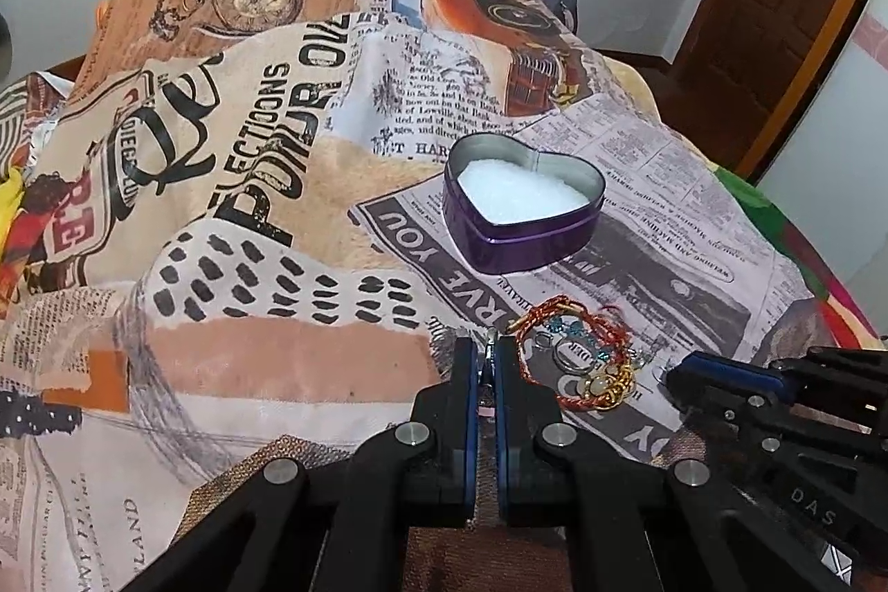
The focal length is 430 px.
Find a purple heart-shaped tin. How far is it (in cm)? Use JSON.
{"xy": [493, 248], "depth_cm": 22.5}
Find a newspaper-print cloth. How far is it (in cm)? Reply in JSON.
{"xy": [231, 267], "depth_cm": 16.0}
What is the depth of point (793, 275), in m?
0.272
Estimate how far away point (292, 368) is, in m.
0.138
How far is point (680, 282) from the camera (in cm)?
24.7
